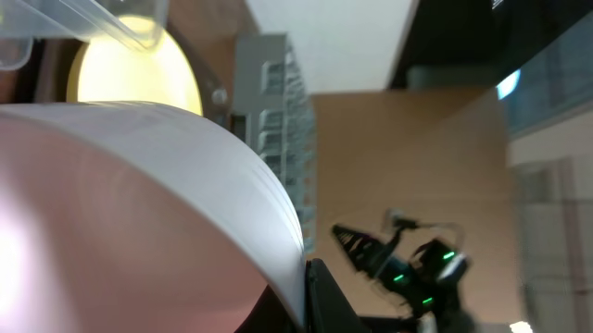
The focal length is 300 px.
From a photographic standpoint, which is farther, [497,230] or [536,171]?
[536,171]

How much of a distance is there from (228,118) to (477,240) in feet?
3.151

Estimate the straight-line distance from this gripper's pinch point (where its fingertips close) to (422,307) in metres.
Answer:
0.504

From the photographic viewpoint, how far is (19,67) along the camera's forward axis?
0.189 meters

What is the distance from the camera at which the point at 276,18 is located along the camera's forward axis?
706 mm

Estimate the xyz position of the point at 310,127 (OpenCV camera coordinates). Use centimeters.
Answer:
(4.1, -13.6, 103.1)

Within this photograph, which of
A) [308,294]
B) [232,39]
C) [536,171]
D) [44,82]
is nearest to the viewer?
[308,294]

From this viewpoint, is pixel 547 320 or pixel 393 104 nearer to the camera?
pixel 393 104

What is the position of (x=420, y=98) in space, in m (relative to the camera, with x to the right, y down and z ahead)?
(0.451, -0.255, 1.114)

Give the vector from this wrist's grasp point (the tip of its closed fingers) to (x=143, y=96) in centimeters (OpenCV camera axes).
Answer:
(-15.8, -10.6, 21.0)

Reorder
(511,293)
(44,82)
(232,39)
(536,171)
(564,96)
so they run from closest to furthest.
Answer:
(44,82)
(232,39)
(511,293)
(564,96)
(536,171)

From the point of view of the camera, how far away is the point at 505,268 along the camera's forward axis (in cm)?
101.6

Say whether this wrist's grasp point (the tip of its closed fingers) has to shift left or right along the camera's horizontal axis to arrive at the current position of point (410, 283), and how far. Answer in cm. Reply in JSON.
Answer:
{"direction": "right", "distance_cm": 19.2}

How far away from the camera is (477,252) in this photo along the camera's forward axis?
103.1 centimetres

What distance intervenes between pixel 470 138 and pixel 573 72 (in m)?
1.624

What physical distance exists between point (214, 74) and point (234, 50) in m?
0.145

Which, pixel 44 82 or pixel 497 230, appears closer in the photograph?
pixel 44 82

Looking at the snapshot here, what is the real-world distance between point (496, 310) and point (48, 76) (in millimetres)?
1279

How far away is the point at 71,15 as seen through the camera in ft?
0.434

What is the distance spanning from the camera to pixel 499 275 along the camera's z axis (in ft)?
3.329

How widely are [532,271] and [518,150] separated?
100.1 cm

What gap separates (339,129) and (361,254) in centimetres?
70.7

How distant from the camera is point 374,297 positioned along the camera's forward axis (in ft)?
3.455

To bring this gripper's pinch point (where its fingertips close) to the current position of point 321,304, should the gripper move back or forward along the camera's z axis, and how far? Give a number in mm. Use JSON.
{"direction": "back", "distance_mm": 32}

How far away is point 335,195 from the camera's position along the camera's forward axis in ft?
3.637

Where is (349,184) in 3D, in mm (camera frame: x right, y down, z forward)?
(187, 65, 1108)

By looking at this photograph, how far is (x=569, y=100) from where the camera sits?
2.042 meters
